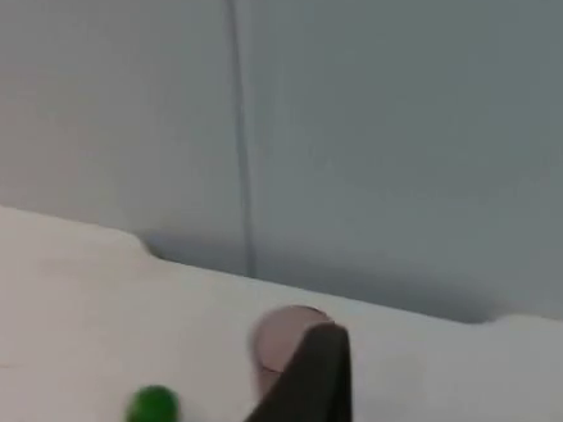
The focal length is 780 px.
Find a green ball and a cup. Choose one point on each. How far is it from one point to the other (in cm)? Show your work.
Green ball: at (153, 411), depth ≈ 64.4 cm
Cup: at (282, 343), depth ≈ 66.0 cm
Gap across the image ≈ 11.5 cm
Depth gap = 66.0 − 64.4 = 1.6 cm
Straight-line distance = √(gap across the image² + depth gap²) = √(11.5² + 1.6²) = 11.6 cm
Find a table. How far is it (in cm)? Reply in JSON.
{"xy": [53, 289], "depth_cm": 79.8}
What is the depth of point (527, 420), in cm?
69.3
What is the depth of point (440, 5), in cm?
60.5
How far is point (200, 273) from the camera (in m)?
0.822
